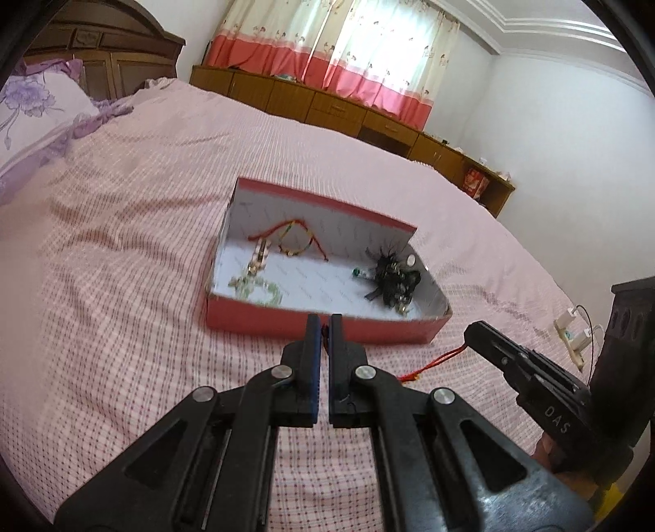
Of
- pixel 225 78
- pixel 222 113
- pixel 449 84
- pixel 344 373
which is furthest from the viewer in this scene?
pixel 449 84

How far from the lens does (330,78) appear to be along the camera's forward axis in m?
1.981

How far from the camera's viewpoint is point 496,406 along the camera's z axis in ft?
0.732

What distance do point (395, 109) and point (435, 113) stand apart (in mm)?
481

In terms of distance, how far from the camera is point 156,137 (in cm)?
48.1

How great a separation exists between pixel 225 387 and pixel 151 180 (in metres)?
0.367

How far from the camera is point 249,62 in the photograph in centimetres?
165.6

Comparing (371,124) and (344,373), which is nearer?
(344,373)

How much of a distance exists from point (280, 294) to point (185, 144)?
1.699ft

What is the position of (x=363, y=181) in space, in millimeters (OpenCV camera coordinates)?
(118, -235, 704)

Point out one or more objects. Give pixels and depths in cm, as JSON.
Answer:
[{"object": "pink checked bedspread", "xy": [122, 266], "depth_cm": 20.4}, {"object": "black feathered hair ornament", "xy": [392, 278], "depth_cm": 32.5}]

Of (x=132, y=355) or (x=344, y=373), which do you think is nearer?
(x=344, y=373)

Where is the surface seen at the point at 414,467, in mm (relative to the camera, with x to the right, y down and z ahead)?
(21, 46, 40)

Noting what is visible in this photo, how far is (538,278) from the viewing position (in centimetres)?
67.2

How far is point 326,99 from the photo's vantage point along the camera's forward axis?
1887 mm

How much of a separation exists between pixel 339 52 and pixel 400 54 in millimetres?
676

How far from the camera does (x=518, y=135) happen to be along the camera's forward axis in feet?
5.512

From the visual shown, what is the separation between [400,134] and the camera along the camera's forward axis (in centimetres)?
215.6
